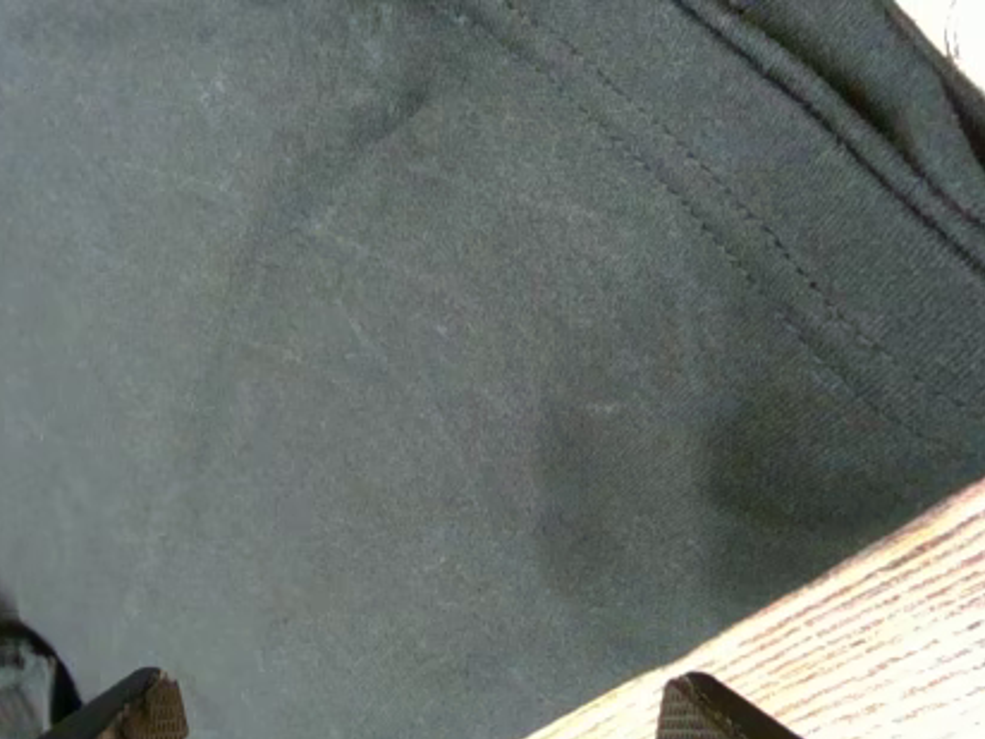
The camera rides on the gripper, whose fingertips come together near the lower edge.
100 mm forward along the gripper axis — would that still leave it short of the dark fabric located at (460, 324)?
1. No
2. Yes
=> 1.
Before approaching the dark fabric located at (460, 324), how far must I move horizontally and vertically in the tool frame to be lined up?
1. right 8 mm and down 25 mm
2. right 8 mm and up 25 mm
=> 2.
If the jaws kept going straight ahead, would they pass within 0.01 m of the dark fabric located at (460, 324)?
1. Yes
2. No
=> 2.
